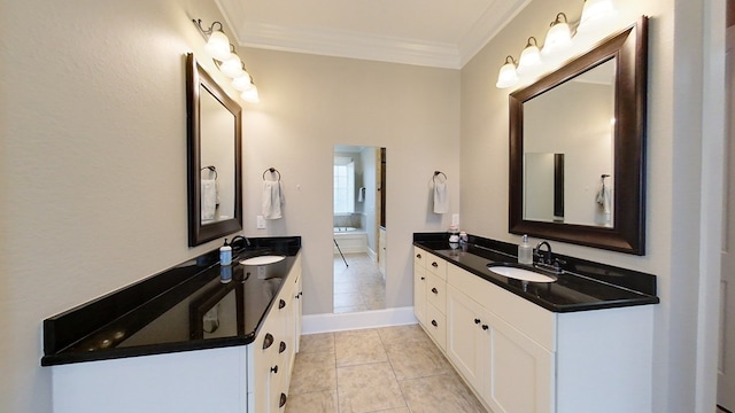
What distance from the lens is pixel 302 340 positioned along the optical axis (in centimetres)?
240

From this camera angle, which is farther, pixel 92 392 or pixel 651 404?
pixel 651 404

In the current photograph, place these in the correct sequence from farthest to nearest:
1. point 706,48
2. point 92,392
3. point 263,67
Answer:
point 263,67, point 706,48, point 92,392

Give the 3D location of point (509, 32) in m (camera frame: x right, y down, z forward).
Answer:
(1.11, -1.36, 2.04)

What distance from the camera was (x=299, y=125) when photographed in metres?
2.45

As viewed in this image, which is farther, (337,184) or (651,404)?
(337,184)

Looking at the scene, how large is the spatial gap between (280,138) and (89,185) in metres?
1.67

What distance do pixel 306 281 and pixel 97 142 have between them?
192cm

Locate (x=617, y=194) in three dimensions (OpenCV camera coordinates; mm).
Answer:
(1227, -59, 1282)

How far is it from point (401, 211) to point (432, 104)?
1147mm

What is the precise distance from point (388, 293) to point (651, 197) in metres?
2.05

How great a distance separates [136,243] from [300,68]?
202cm

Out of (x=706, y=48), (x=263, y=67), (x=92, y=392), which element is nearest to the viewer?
(x=92, y=392)

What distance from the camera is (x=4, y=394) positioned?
635 millimetres

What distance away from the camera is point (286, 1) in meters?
2.03

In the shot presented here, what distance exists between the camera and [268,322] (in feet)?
3.61

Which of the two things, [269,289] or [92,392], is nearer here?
[92,392]

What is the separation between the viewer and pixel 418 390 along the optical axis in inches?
69.4

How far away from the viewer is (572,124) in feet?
5.10

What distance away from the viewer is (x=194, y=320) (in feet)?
3.20

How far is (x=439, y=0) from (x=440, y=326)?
2558mm

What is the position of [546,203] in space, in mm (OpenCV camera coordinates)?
(1186, -19, 1733)

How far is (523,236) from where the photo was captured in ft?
6.17
